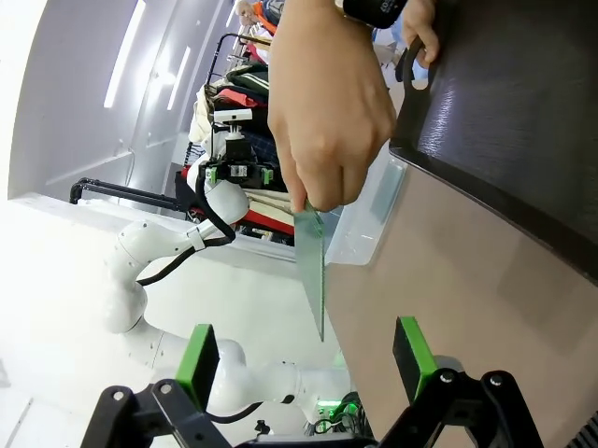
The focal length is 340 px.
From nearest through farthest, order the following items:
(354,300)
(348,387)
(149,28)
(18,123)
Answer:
(354,300) < (348,387) < (18,123) < (149,28)

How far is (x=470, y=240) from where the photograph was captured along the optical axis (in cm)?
40.4

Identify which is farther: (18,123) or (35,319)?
(35,319)

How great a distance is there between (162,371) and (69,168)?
239.8 centimetres

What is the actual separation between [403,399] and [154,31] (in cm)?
418.5

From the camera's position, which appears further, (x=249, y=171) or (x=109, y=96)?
(x=109, y=96)

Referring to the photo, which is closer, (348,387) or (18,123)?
(348,387)

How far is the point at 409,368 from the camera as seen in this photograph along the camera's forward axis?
5.01 inches

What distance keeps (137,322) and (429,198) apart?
0.72 meters

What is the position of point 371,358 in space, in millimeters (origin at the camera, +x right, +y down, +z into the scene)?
(129, 230, 574)

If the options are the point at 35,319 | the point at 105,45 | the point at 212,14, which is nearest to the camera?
the point at 35,319

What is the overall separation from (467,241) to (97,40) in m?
2.91

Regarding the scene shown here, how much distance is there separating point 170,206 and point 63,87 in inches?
48.94

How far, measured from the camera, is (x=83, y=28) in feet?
5.74

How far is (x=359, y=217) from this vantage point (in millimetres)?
614

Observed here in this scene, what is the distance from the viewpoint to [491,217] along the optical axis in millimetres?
373

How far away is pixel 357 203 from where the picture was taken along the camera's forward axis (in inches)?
23.48

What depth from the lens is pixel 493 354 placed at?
0.31 m

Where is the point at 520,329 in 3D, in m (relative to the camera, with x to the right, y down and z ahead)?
(0.227, 0.101, 0.286)

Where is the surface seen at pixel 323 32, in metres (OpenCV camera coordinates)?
(0.017, -0.144, 0.213)

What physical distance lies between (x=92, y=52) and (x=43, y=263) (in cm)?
166.1

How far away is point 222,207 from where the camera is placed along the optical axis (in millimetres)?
708

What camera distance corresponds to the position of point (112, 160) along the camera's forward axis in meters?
3.25
